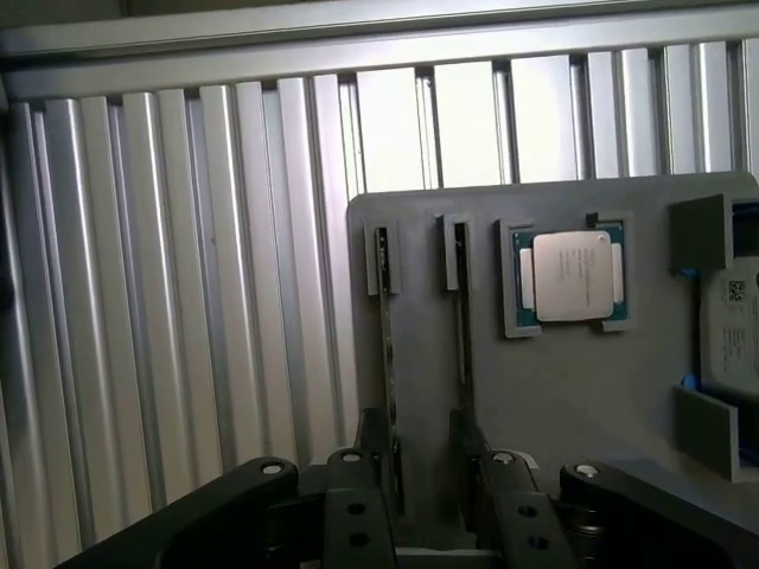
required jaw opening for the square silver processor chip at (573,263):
37 millimetres
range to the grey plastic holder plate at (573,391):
237 millimetres
